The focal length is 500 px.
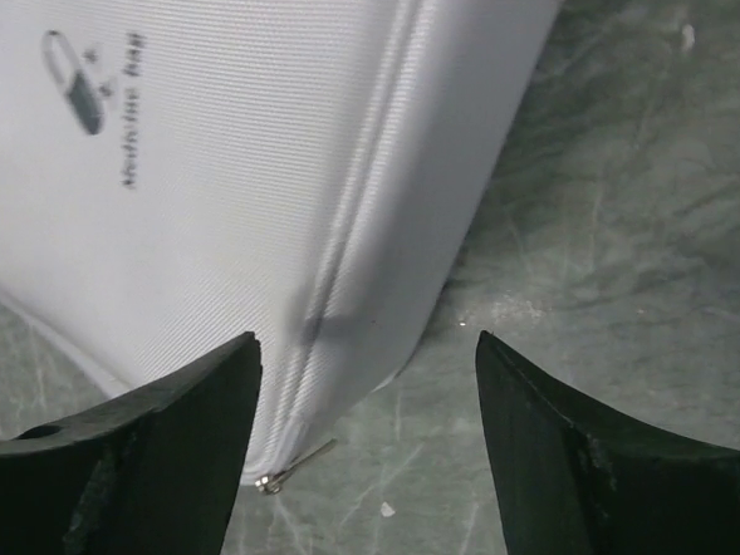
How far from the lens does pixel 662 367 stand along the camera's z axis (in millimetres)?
189

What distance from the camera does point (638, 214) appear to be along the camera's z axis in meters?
0.18

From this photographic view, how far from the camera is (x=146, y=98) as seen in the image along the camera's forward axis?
0.16 metres

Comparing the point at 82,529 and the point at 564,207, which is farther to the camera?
the point at 564,207

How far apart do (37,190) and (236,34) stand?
127 millimetres

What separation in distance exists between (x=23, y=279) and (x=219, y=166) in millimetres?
146

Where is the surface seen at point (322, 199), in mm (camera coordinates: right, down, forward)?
(-13, -22, 138)

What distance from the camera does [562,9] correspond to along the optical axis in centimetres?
17.7

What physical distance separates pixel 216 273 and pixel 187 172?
33 millimetres

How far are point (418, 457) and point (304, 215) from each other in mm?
171

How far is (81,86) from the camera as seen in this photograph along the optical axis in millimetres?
173

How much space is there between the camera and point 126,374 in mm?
210

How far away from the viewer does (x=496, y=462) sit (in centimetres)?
11.8

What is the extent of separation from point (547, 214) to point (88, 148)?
0.17 m

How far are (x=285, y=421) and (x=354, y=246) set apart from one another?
70mm

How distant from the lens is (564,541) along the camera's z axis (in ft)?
0.24

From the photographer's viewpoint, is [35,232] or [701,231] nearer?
[701,231]

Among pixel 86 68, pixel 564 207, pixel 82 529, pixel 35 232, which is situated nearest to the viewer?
pixel 82 529

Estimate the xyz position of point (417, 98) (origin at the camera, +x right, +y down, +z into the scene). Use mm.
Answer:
(12, -46, 126)

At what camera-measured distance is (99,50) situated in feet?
0.54

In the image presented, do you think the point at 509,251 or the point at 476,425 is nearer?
the point at 509,251

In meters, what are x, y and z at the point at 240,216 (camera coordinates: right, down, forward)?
(-0.039, -0.018, 0.150)

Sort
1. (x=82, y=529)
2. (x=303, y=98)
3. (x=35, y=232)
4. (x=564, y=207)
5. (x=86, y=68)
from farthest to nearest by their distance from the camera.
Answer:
(x=35, y=232), (x=564, y=207), (x=86, y=68), (x=303, y=98), (x=82, y=529)
